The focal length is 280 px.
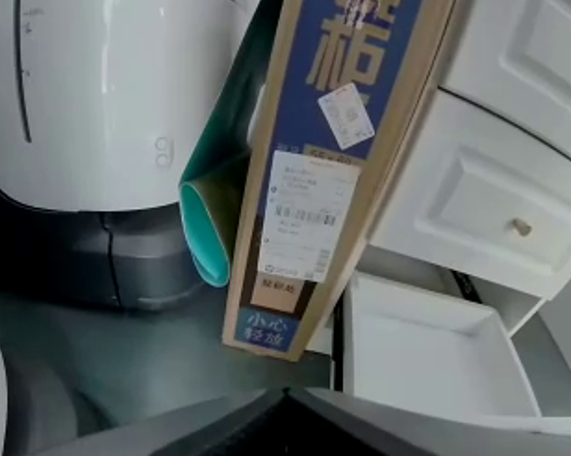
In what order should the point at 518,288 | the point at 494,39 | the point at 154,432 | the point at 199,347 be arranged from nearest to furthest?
the point at 154,432, the point at 494,39, the point at 518,288, the point at 199,347

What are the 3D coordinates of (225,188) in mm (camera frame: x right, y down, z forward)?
(-99, -66, 456)

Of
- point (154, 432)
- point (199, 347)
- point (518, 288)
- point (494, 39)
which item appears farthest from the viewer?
point (199, 347)

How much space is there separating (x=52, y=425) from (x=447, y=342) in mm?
758

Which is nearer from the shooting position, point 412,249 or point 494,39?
point 494,39

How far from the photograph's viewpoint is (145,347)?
471 mm

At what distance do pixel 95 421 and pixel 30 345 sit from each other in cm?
21.6

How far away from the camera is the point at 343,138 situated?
0.295 m

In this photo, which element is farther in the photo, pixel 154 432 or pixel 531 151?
pixel 531 151

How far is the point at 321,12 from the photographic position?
0.231 m

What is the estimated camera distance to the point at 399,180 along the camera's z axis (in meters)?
0.331

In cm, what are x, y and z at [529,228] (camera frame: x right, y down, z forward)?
(32.4, -0.6, 30.5)

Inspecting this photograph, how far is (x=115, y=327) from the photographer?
0.483 m

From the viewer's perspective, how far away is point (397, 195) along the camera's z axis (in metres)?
0.341

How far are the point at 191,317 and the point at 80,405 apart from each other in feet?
0.880

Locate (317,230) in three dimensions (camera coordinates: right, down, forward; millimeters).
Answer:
(42, 3, 359)

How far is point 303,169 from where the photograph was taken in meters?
0.318

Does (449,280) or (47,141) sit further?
(449,280)

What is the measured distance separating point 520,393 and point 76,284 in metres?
0.810

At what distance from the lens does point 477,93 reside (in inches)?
10.01

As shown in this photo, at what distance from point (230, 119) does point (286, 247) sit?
191 millimetres

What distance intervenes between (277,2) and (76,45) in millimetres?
240

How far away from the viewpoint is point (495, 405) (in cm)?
37.9
